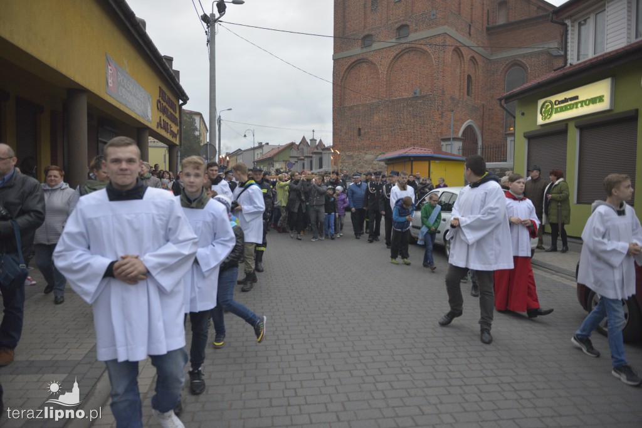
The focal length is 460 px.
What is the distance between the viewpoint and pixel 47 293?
6789 millimetres

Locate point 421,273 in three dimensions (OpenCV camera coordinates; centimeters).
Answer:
(197, 117, 907)

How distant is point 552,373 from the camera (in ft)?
13.9

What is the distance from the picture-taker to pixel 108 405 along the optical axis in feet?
11.9

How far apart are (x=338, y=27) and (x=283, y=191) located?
2487 centimetres

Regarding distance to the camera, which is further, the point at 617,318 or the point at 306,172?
the point at 306,172

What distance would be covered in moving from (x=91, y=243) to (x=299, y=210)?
11932 millimetres

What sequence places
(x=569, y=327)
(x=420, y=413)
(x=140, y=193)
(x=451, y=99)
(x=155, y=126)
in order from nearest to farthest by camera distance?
(x=140, y=193) → (x=420, y=413) → (x=569, y=327) → (x=155, y=126) → (x=451, y=99)

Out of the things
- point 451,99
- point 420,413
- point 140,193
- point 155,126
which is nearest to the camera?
point 140,193

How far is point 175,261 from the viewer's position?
8.57 ft

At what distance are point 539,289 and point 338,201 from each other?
8272 millimetres

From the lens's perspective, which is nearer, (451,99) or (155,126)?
(155,126)

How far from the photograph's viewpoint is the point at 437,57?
100 ft

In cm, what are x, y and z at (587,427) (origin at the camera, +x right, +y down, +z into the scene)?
(188, 151, 327)

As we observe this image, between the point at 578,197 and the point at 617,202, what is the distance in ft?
34.9

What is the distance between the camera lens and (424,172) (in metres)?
22.0

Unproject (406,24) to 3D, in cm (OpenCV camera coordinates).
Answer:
(591, -1311, 3200)

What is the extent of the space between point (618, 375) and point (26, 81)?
33.5 feet

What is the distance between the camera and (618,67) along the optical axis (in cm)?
1211

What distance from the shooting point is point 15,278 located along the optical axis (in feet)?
13.2

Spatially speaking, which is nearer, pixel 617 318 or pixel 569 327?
pixel 617 318

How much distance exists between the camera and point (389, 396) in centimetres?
373

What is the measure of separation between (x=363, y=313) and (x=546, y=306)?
8.91 feet
